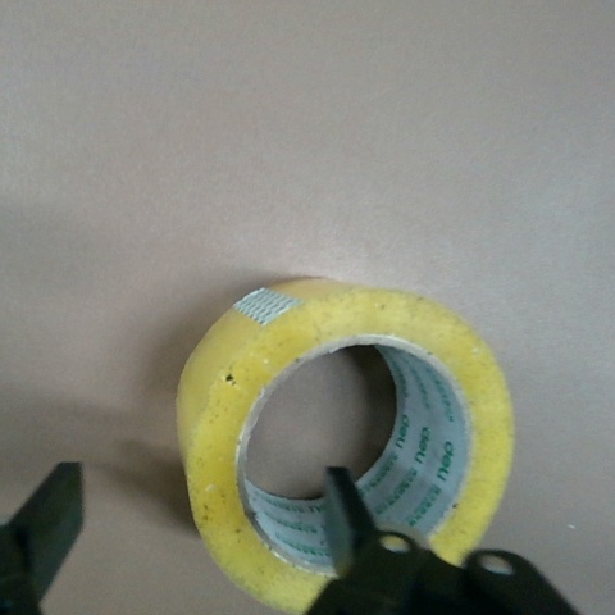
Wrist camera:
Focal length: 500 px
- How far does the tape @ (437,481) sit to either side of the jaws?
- 3.3 inches to the right.
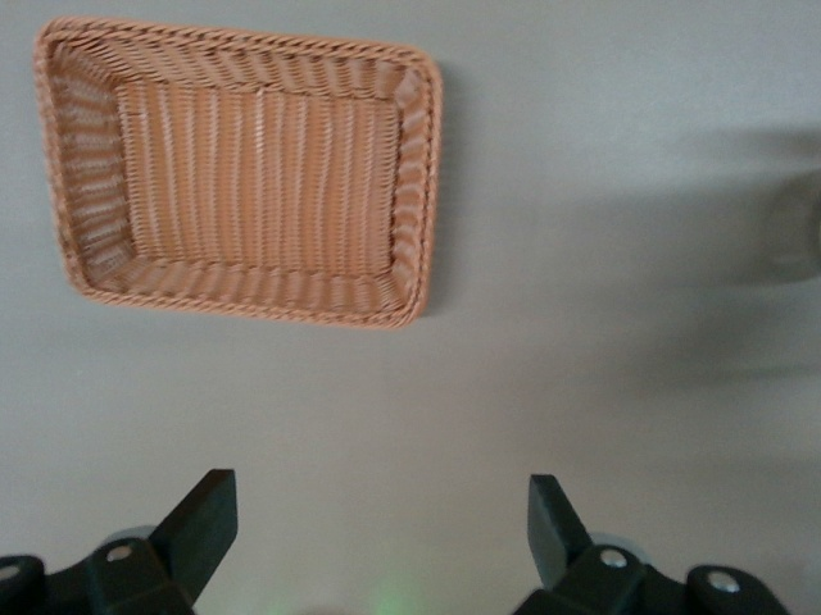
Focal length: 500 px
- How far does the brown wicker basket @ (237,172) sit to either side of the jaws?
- 6.5 inches to the left.
